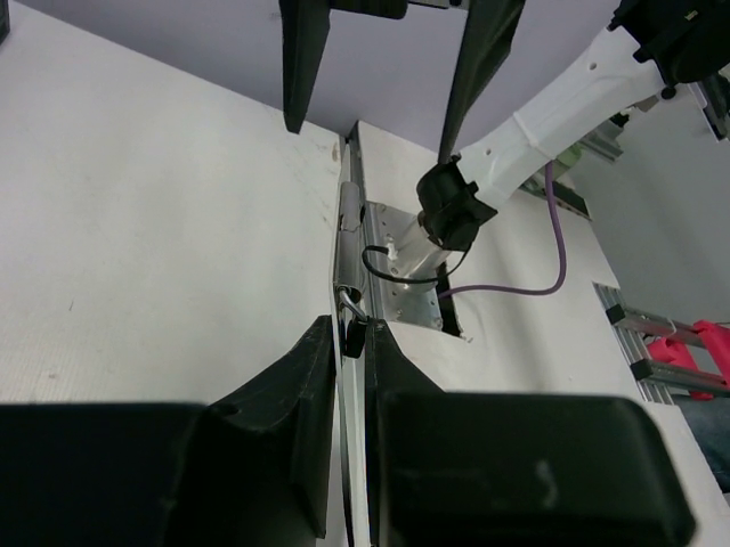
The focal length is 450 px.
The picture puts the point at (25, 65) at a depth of 0.486 m.
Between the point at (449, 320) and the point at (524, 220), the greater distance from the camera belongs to the point at (524, 220).
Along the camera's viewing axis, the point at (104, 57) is 0.554 m out.
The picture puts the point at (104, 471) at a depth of 0.031 m.
